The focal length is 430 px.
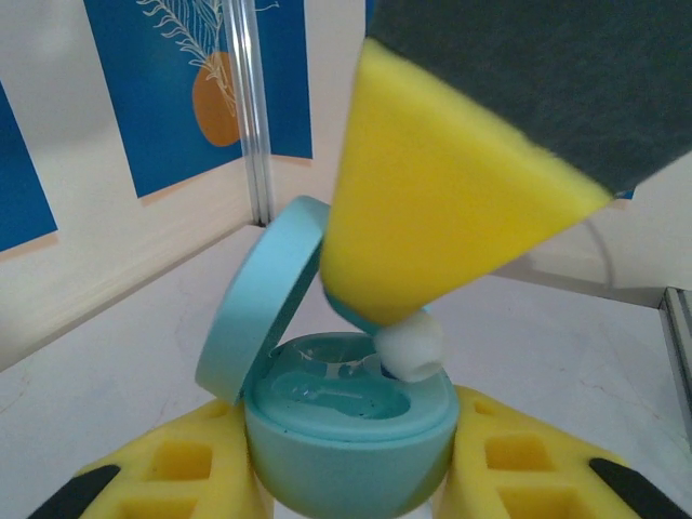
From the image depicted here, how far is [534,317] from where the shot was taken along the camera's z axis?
1.864ft

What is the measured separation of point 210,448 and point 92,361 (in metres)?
0.537

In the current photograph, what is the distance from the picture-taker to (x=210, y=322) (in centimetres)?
57.3

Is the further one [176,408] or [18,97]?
[18,97]

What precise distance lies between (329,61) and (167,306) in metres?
0.475

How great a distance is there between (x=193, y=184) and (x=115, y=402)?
405 millimetres

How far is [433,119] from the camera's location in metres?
0.048

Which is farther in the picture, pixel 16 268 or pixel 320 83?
pixel 320 83

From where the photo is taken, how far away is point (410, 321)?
0.068 metres

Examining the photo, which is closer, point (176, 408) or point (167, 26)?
point (176, 408)

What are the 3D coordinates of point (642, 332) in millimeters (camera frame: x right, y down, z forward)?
(375, 93, 534)

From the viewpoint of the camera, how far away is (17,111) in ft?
1.583

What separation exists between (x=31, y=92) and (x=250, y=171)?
0.407 metres

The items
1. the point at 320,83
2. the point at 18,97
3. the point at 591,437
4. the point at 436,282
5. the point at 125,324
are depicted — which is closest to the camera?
the point at 436,282

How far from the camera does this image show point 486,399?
0.263 ft

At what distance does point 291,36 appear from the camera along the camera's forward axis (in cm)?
72.6

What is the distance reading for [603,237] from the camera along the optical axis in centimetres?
63.6

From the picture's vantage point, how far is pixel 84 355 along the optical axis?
1.708ft

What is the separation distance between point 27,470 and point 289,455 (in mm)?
455

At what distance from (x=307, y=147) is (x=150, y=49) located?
0.303 metres

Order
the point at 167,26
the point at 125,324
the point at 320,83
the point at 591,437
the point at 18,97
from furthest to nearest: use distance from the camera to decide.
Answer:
the point at 320,83 → the point at 167,26 → the point at 125,324 → the point at 18,97 → the point at 591,437

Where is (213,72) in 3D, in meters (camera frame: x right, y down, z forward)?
(-0.231, -0.322, 0.732)

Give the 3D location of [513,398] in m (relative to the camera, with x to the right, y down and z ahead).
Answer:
(0.175, 0.146, 0.444)
